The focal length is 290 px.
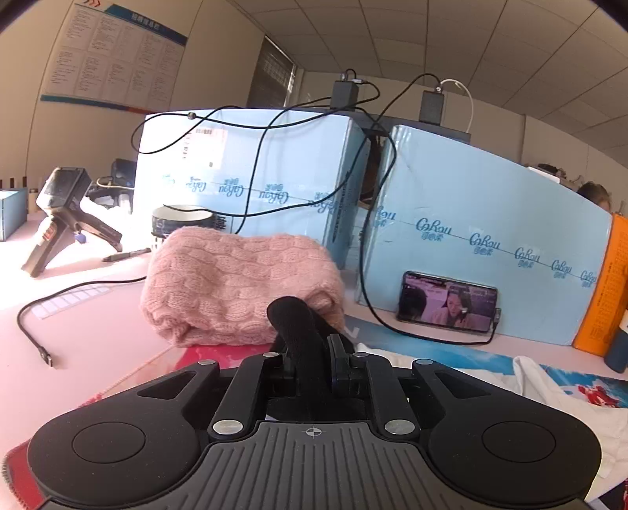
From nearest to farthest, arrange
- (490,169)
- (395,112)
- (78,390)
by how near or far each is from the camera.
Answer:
(78,390), (490,169), (395,112)

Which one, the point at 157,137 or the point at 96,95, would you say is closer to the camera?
the point at 157,137

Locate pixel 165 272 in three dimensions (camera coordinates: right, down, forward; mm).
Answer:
(-138, 1, 245)

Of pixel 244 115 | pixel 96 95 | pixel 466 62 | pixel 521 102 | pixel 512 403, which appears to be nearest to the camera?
pixel 512 403

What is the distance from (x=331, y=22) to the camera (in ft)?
7.217

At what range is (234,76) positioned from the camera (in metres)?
2.498

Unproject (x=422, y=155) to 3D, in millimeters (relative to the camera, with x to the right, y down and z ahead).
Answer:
(150, -162, 371)

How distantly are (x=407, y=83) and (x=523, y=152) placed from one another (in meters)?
1.884

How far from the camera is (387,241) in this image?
410 millimetres

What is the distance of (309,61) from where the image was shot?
11.001 feet

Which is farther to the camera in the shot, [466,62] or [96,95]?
[466,62]

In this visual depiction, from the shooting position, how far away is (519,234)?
1.227 ft

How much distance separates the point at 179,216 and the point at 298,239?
0.232 meters

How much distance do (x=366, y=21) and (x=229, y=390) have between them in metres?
3.192

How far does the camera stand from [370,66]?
3178 mm

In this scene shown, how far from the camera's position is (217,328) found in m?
0.239

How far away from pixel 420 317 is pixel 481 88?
384.5 cm

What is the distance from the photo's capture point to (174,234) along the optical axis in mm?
296

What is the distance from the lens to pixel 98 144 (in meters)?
1.434

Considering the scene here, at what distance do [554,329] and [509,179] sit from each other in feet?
0.966

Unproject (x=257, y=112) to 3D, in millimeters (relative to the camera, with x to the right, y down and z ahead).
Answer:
(-95, -258, 425)

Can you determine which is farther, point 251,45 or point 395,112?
point 395,112

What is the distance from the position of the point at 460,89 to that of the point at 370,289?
4.012 metres
